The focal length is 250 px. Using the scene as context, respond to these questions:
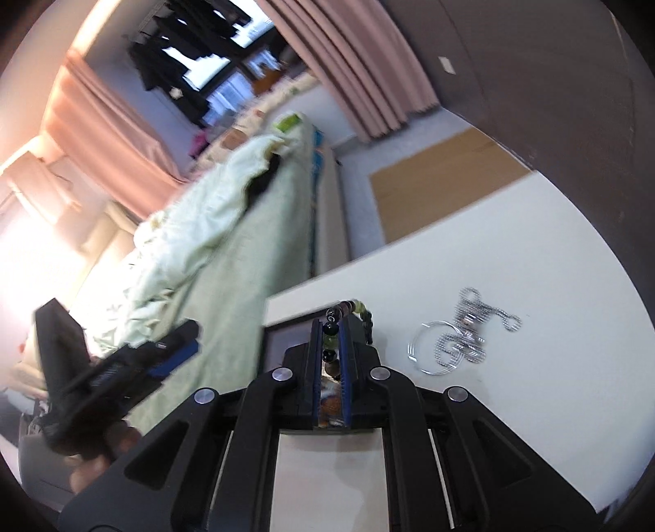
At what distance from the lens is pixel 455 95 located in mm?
1028

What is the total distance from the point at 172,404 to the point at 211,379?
149 millimetres

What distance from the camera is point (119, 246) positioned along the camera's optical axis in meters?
1.79

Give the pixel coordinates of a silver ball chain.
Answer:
(471, 332)

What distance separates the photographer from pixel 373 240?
1036 mm

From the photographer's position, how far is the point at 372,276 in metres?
0.31

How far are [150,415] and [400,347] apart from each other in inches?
23.89

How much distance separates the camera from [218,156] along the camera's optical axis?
1.68 metres

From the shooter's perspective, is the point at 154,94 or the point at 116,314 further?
the point at 154,94

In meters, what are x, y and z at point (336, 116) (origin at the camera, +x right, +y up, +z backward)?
(0.057, 0.986, -1.499)

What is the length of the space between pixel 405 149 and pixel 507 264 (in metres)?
1.31

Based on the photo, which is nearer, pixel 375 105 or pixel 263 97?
pixel 375 105

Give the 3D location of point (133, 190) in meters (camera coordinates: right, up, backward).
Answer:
(-1.769, 0.649, -1.710)

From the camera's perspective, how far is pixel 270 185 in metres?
0.78

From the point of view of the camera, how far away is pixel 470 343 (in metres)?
0.19

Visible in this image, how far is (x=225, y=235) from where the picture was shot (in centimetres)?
71.0

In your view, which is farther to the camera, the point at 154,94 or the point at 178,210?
the point at 154,94

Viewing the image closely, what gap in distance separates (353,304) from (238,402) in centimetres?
15.9
